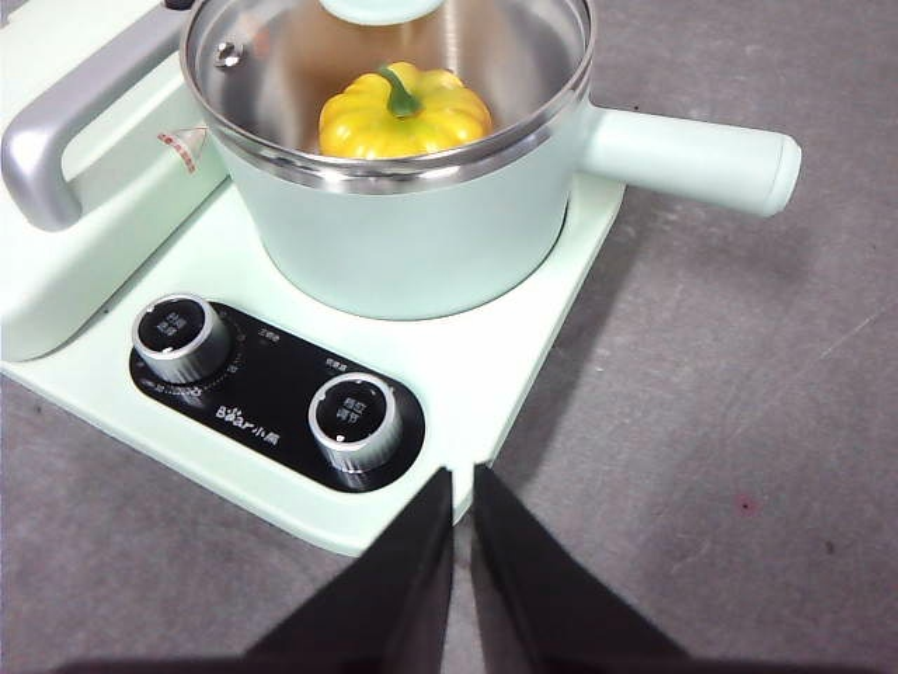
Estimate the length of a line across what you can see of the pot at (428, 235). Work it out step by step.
True span ≈ 21.4 cm
Edge pixels: (225, 160), (800, 160)
Span in pixels = 800 - 225 = 575 px
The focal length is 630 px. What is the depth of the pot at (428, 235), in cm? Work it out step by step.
Distance = focal length × true span / span in pixels = 630 × 21.4 / 575 = 23.4 cm
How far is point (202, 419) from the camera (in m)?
0.256
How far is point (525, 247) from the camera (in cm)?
27.1
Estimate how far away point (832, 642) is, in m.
0.259
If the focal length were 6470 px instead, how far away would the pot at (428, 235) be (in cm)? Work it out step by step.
Distance = focal length × true span / span in pixels = 6470 × 21.4 / 575 = 240.8 cm
